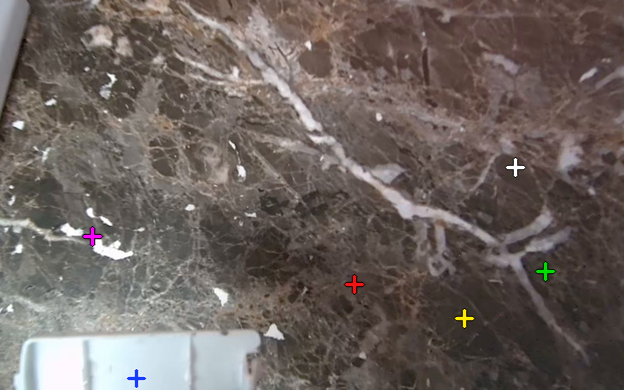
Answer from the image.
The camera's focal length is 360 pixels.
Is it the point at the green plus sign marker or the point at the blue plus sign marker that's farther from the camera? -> the point at the green plus sign marker
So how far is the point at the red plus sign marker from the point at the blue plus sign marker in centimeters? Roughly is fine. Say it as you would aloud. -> ten centimetres
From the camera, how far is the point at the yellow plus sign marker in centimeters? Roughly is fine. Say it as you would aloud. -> sixteen centimetres
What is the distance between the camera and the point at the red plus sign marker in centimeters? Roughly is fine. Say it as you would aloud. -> sixteen centimetres
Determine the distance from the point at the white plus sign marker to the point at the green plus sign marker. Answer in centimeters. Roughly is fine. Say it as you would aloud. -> four centimetres
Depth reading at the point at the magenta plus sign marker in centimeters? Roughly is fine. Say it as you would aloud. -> fifteen centimetres
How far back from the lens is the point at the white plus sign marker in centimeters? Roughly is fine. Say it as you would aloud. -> seventeen centimetres
